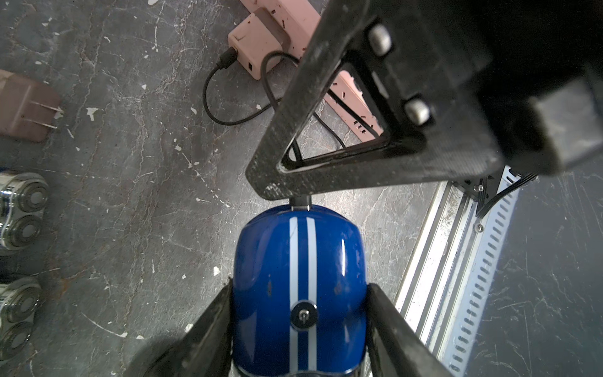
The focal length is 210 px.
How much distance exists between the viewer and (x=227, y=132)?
207mm

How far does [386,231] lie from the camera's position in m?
0.247

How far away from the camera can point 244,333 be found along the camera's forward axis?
0.074 m

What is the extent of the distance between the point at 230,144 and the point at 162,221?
88mm

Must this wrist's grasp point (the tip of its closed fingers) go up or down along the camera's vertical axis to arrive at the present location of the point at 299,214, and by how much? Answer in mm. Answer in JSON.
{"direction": "up", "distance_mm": 39}

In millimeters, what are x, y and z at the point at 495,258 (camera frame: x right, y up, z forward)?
(264, -99, 285)

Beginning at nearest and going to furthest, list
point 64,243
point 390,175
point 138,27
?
point 390,175
point 64,243
point 138,27

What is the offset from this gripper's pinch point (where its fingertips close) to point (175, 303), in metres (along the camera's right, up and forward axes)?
(-0.111, -0.052, 0.091)

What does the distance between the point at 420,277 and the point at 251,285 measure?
25.7 cm

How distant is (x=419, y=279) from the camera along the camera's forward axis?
0.256 meters

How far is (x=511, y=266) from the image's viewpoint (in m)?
0.292

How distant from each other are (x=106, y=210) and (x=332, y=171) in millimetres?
210

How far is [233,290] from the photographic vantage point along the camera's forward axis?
3.20 inches

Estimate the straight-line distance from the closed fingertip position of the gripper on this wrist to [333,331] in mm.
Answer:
24

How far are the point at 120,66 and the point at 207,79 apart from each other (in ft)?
0.239

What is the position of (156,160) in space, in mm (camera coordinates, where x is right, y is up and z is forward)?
(-129, 16, 190)

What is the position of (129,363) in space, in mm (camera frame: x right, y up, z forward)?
(-143, -143, 176)

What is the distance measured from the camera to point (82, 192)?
0.572ft

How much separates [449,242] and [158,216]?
33.1 cm

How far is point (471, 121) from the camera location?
46mm

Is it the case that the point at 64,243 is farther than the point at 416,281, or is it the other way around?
the point at 416,281

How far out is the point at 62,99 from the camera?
0.574ft

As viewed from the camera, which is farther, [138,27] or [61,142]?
[138,27]

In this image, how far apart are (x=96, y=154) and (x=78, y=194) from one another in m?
0.033

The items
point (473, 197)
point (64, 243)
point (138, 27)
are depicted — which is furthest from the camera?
point (473, 197)

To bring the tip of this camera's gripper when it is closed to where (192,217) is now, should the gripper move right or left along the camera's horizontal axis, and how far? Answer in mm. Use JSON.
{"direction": "left", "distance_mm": 99}

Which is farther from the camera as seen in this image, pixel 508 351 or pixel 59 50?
pixel 508 351
